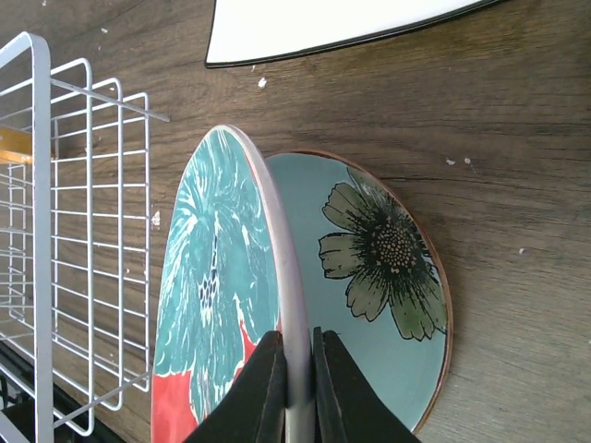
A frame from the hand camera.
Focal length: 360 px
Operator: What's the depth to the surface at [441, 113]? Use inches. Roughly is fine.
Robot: 8 inches
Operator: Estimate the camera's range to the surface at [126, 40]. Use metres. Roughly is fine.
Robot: 0.38 metres
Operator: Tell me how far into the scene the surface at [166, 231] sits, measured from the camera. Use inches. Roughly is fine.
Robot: 14 inches
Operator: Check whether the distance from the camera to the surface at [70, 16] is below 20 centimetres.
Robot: Nope
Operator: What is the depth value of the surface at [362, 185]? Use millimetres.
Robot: 202 millimetres
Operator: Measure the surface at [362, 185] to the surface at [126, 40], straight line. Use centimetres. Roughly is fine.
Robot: 33 centimetres
